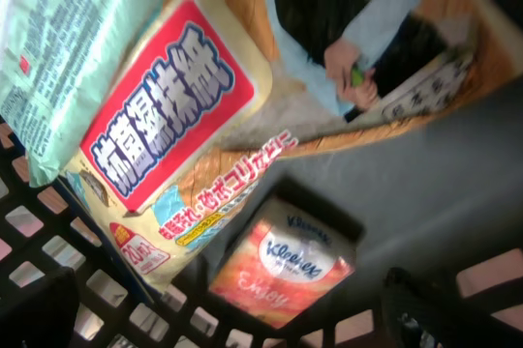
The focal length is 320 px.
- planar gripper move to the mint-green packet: Left by 6.0 centimeters, up by 5.7 centimeters.
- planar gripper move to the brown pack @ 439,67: Right by 5.8 centimeters, up by 6.1 centimeters.
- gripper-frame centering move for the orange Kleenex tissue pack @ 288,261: Right by 3.1 centimeters, down by 3.5 centimeters.
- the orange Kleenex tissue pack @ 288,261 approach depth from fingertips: 5.1 centimeters.
